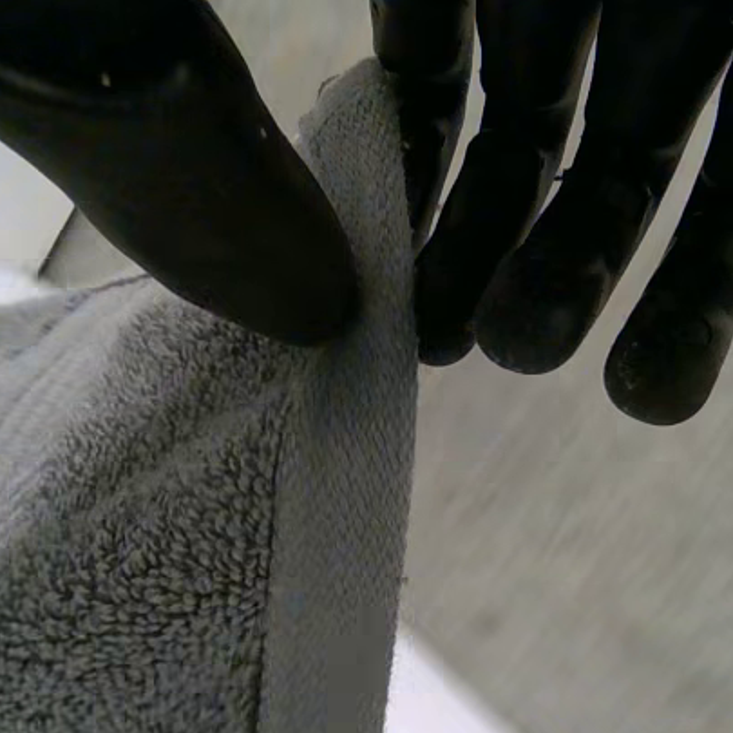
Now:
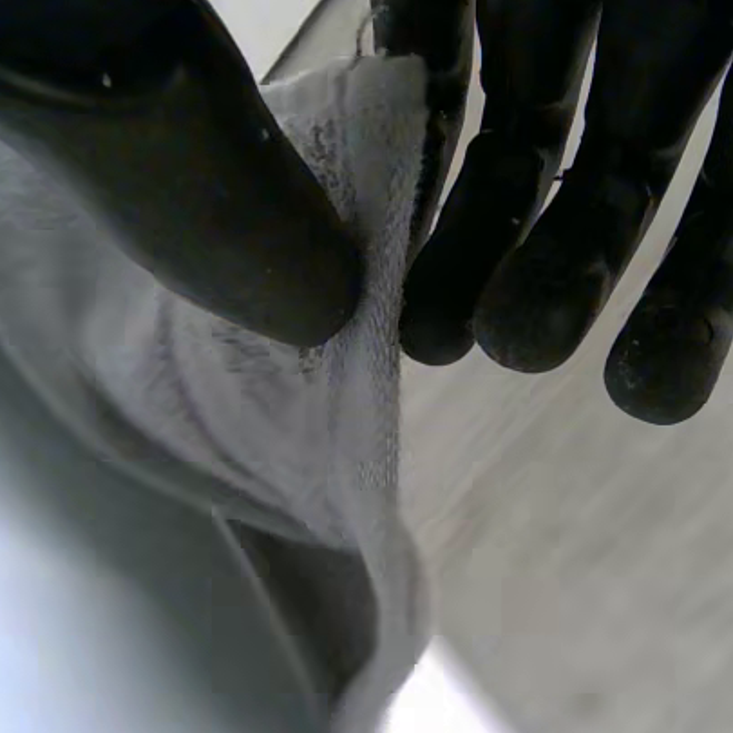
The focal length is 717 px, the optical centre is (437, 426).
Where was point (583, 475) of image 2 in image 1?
[479, 427]
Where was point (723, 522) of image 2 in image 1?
[589, 453]
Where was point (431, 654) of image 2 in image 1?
hidden
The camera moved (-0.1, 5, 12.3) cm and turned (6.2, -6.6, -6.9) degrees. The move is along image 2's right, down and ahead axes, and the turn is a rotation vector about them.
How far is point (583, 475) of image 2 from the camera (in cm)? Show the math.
Match in image 1: (479, 427)
Lens distortion: small
Without the rotation = (479, 427) rotated by (-6.2, 6.6, 6.9) degrees = (558, 516)
Disparity in y = 516 - 475 = 41 px
Pixels from centre = 516 - 426 = 90 px
Depth = (focal length * move down - pixels from centre * move ahead) / disparity = (717 * 5 - 90 * 12.3) / 41 = (3585 - 1107) / 41 = 2478 / 41 = 60.4 cm
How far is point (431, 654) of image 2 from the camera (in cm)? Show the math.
Match in image 1: hidden, so can't triangulate
Depth ≈ 63.3 cm
